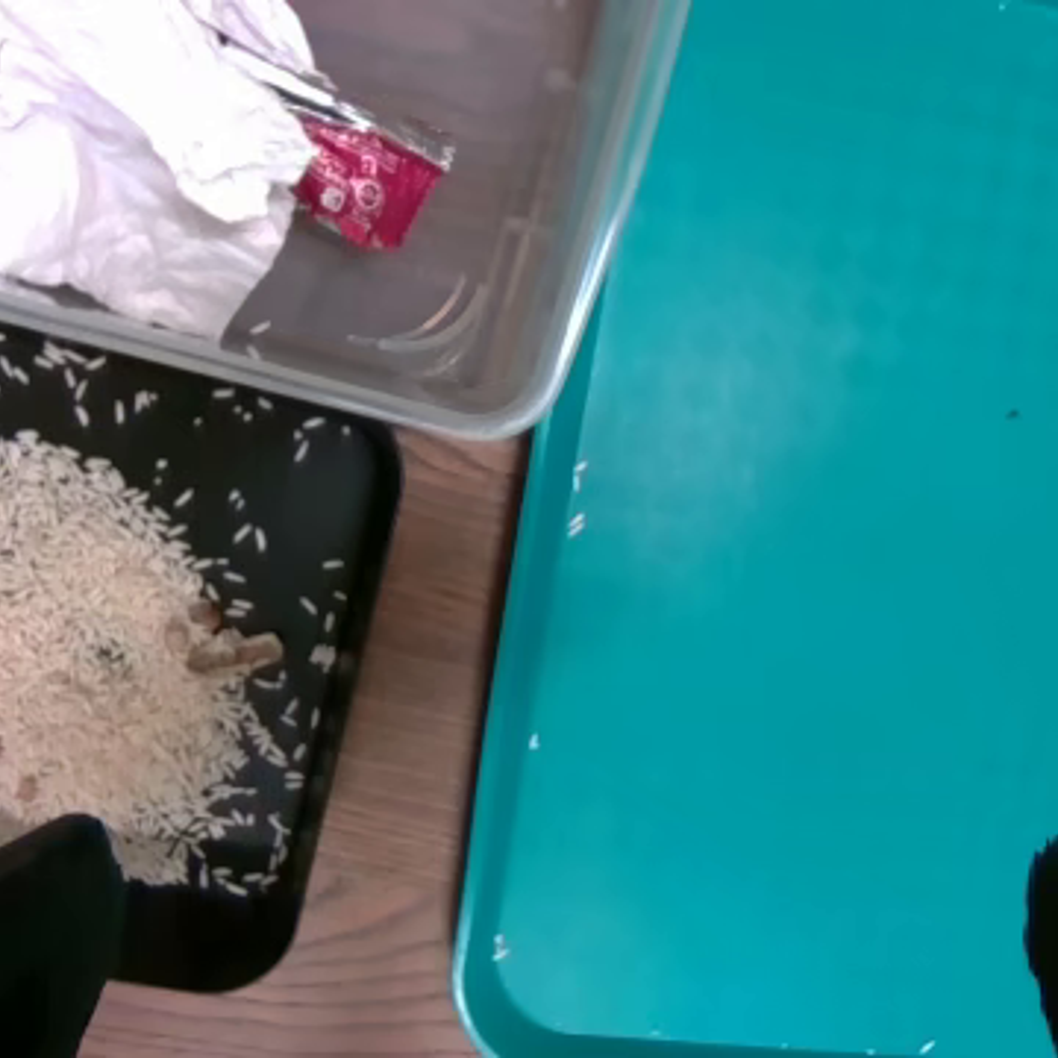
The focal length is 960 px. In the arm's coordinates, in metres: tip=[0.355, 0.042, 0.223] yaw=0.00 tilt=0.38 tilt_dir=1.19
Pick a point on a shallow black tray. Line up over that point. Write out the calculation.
Shallow black tray: at (318, 706)
Spot straight below the gripper: (475, 562)
Offset right in the picture: about -0.052 m
Offset up in the picture: about -0.048 m
Picture right, in the arm's axes = (cos(yaw), sin(yaw)) = (cos(0.00), sin(0.00)) = (1.000, 0.000)
Picture up, in the arm's axes = (-sin(yaw), cos(yaw)) = (0.000, 1.000)
Move = offset right * picture right + offset up * picture up = -0.052 * (1.000, 0.000) + (-0.048) * (0.000, 1.000) = (-0.052, -0.048) m
Target = tip + move = (0.355, 0.042) + (-0.052, -0.048) = (0.303, -0.006) m
Length of the move = sqrt((-0.052)^2 + (-0.048)^2) = 0.071 m
Lined up already (within 0.02 m)? 0.071 >= 0.02, so no
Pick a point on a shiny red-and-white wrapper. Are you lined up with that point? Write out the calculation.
Shiny red-and-white wrapper: at (371, 180)
Spot straight below the gripper: (475, 562)
Offset right in the picture: about -0.031 m
Offset up in the picture: about 0.113 m
Picture right, in the arm's axes = (cos(yaw), sin(yaw)) = (cos(0.00), sin(0.00)) = (1.000, 0.000)
Picture up, in the arm's axes = (-sin(yaw), cos(yaw)) = (0.000, 1.000)
Move = offset right * picture right + offset up * picture up = -0.031 * (1.000, 0.000) + 0.113 * (0.000, 1.000) = (-0.031, 0.113) m
Target = tip + move = (0.355, 0.042) + (-0.031, 0.113) = (0.324, 0.155) m
Length of the move = sqrt((-0.031)^2 + 0.113^2) = 0.117 m
Lined up (within 0.02 m)? 0.117 >= 0.02, so no
